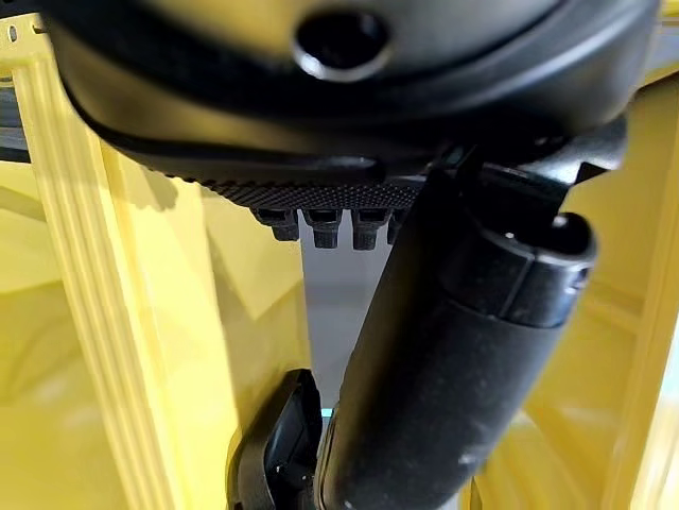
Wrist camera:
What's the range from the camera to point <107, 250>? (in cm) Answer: 20.8 cm.
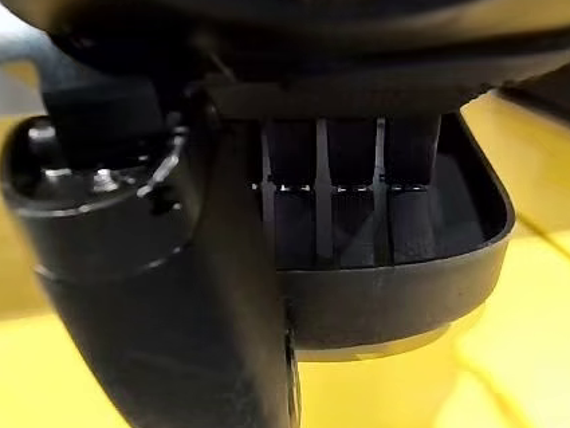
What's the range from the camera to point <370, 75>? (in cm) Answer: 6.0 cm.
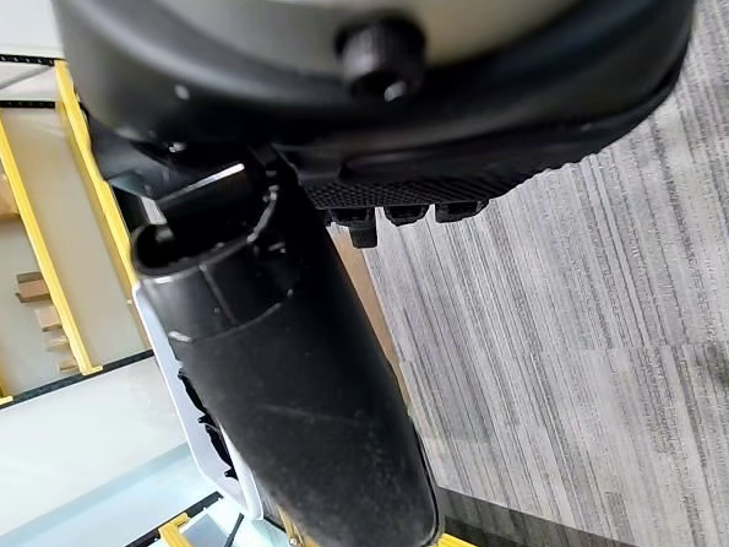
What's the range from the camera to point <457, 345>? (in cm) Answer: 83.8 cm.
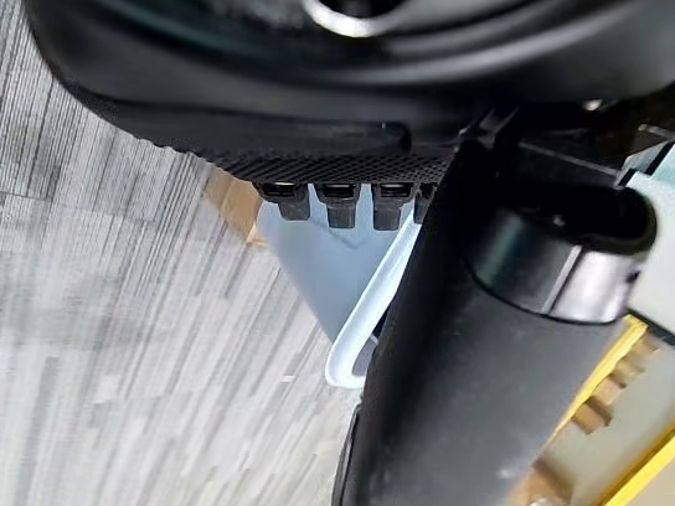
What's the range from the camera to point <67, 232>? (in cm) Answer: 62.3 cm.
